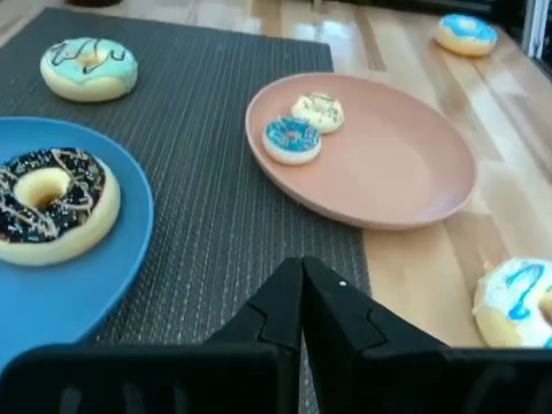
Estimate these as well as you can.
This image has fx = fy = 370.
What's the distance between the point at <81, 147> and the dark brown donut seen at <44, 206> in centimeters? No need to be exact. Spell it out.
Six centimetres.
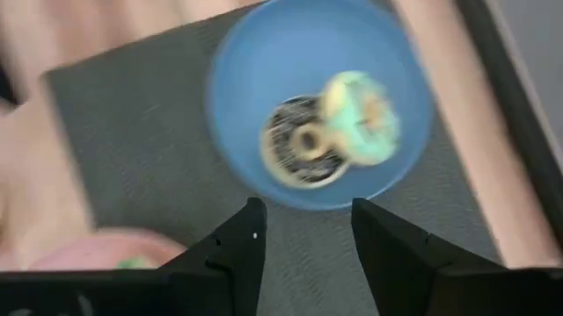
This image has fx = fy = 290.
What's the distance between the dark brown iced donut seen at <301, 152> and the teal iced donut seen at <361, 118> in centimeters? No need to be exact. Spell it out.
Six centimetres.
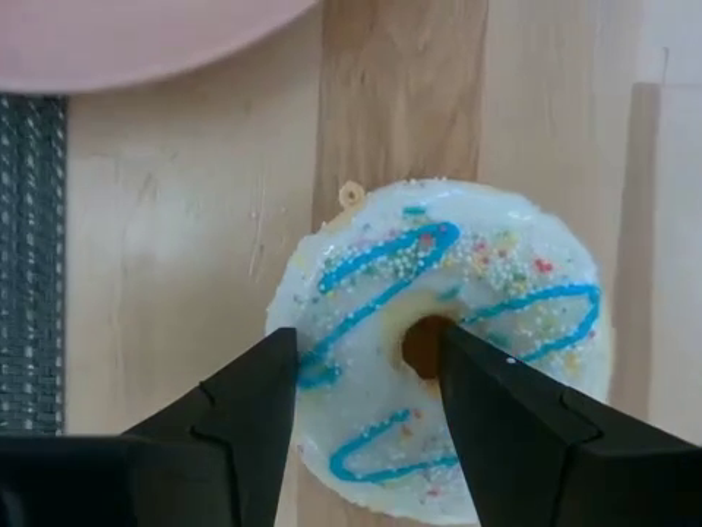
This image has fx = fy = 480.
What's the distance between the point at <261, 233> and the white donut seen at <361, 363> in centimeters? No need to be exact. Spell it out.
Four centimetres.
